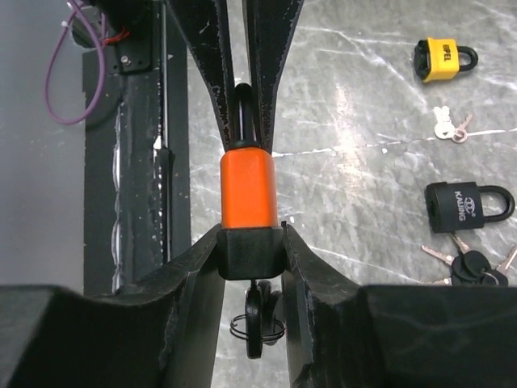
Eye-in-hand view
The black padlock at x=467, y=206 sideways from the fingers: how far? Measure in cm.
Right by 22.5 cm.
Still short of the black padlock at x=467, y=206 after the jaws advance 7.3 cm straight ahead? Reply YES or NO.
YES.
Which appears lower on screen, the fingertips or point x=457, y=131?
The fingertips.
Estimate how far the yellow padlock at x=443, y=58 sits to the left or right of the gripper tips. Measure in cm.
Right by 21.4 cm.
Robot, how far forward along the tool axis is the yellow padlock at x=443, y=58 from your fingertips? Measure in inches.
11.0 in.
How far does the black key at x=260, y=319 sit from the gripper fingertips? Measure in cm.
4.2 cm.
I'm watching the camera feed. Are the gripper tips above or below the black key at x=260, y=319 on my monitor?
Above.
